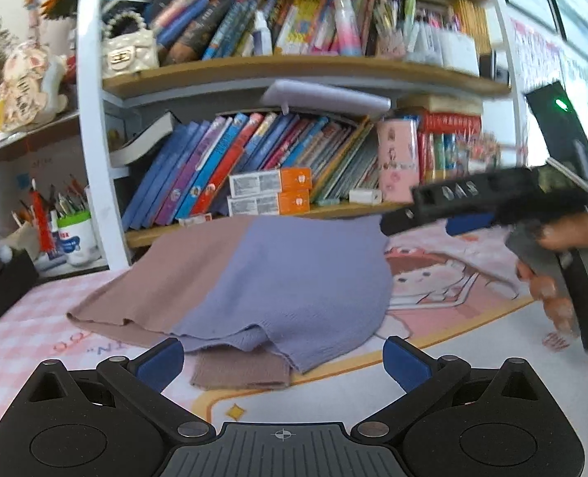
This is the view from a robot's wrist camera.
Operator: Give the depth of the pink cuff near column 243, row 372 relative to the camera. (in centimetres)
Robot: approximately 20.7 centimetres
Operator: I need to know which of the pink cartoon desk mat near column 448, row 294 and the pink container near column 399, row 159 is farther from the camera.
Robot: the pink container
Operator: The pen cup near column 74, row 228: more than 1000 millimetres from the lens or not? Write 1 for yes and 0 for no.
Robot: 0
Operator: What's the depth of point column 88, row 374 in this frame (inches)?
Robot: approximately 3.0 inches
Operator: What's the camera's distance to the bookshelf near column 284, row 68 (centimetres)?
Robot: approximately 52.0 centimetres
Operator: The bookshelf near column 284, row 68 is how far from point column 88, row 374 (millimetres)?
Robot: approximately 578 millimetres
